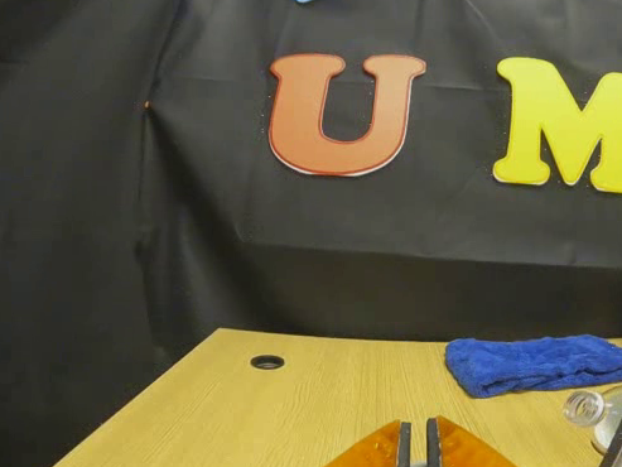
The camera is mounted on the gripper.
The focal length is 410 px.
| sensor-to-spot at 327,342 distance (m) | 0.71 |
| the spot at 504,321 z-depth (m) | 0.67 |
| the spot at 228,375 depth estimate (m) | 0.56 |
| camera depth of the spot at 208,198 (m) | 0.79 |
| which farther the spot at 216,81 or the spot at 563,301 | spot at 216,81 |
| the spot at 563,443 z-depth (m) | 0.32 |
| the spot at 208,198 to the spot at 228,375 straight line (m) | 0.39 |
